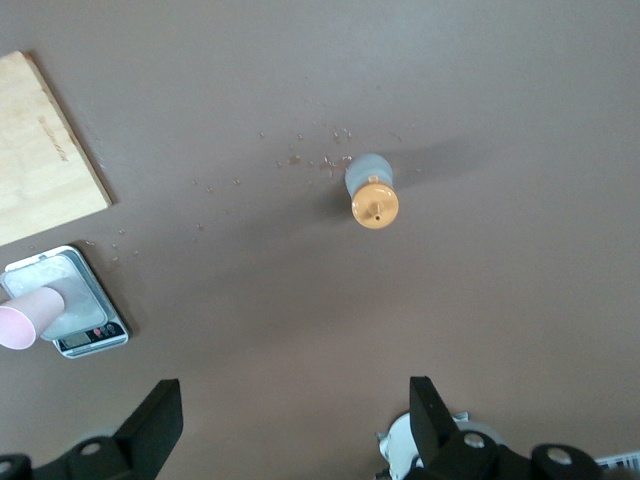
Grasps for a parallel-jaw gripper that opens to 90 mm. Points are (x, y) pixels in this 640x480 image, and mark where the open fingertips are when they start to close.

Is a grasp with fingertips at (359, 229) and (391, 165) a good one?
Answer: Yes

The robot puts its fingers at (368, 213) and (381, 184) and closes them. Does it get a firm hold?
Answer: No

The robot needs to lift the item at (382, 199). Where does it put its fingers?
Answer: [[343, 207], [403, 192]]

